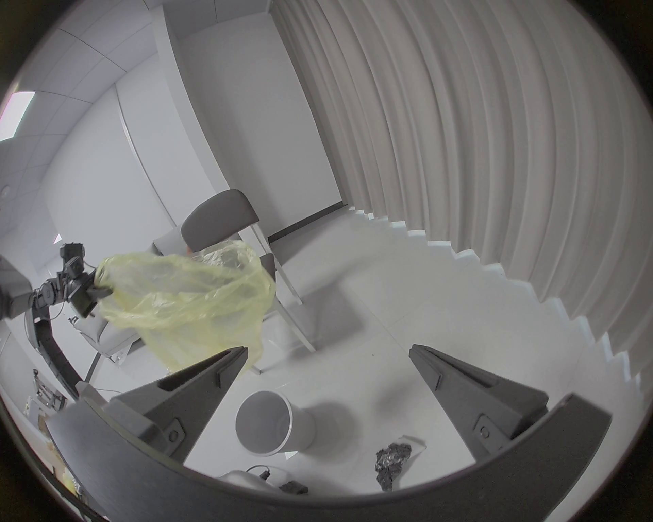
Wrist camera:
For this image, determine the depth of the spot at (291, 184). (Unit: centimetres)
~204.6 centimetres

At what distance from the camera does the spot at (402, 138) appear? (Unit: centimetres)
~93.5 centimetres

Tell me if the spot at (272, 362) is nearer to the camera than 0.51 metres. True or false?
false

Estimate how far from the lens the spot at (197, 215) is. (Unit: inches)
~28.6 inches

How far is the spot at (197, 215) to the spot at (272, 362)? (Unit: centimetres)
~84.9 centimetres

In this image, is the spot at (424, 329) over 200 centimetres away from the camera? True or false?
false

